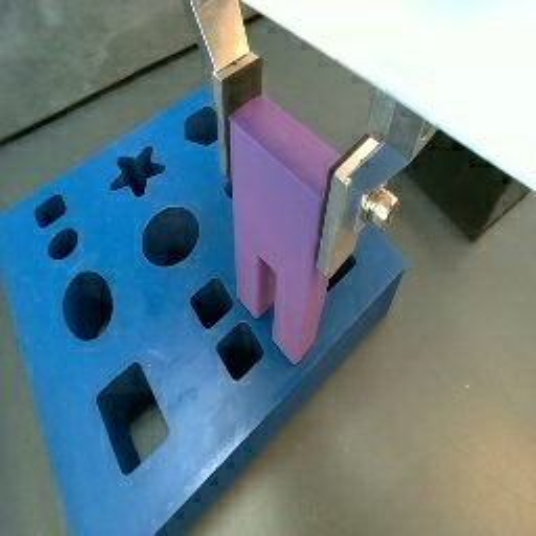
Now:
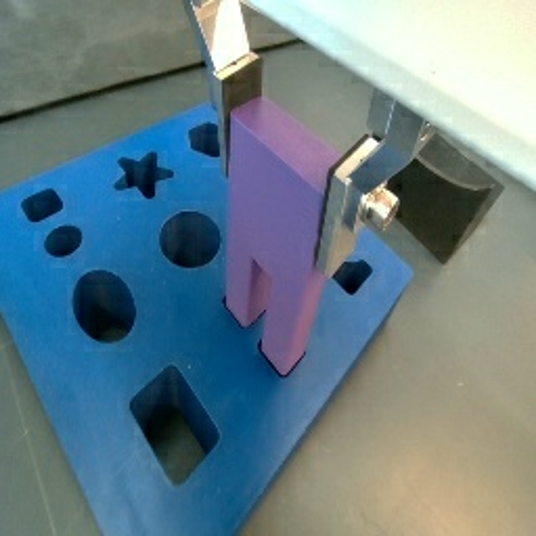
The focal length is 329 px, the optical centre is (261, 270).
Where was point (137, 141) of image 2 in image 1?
[136, 137]
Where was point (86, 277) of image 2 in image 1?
[77, 278]
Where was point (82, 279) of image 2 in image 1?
[73, 281]
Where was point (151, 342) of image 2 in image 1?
[122, 341]
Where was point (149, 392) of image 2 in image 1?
[120, 386]
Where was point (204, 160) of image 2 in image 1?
[197, 150]
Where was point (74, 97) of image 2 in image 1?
[101, 91]
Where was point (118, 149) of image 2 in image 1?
[120, 147]
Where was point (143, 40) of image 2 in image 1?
[162, 21]
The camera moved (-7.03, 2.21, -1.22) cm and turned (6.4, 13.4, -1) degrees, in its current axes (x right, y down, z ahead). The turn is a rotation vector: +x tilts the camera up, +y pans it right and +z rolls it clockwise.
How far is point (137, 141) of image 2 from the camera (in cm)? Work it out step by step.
Match in image 1: (136, 137)
Lens distortion: small, but non-square pixels can throw off triangulation
Estimated depth ≈ 27.9 cm
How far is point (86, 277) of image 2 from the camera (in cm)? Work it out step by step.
Match in image 1: (77, 278)
Lens distortion: small
Without the rotation = (77, 278) rotated by (-6.4, -13.4, 1) degrees = (-45, 316)
Parallax in x = -45 - 86 = -131 px
Pixels from centre = -45 - 261 = -306 px
Depth = (focal length × move right - pixels from centre × move ahead) / parallax = (329 × (-7.03) - (-306) × (-1.22)) / (-131) = (-2312.87 - 373.32) / (-131) = -2686.19 / (-131) = 20.5 cm
